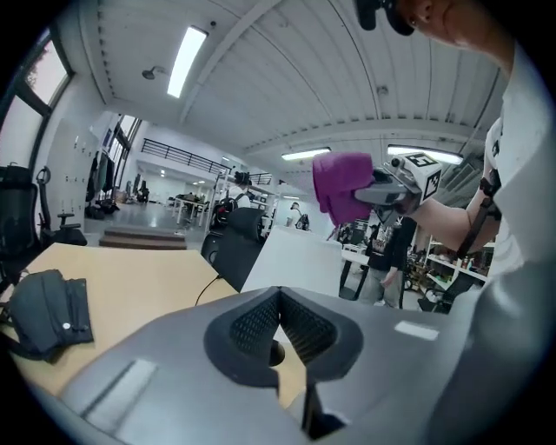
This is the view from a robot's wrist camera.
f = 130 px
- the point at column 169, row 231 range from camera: 2.6 meters.
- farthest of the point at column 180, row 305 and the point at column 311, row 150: The point at column 311, row 150.
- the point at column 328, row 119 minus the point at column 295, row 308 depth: 1.7 meters.
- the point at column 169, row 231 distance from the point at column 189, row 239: 0.5 meters.
